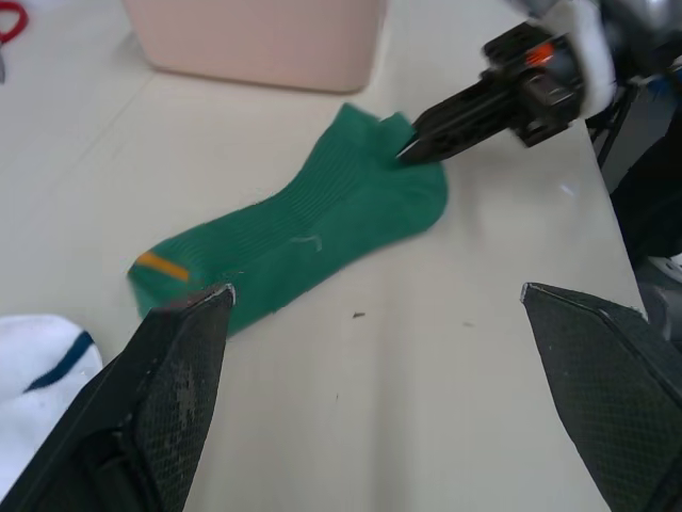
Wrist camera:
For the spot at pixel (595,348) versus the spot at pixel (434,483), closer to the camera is the spot at pixel (595,348).
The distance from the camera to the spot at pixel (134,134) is 13.5 in.
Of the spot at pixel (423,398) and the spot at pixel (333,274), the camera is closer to the spot at pixel (423,398).
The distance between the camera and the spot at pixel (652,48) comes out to 7.9 in.
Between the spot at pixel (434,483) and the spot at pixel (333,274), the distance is 4.8 in.
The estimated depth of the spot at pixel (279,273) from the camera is 9.7 in.
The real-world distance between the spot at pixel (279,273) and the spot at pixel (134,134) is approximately 7.8 in.
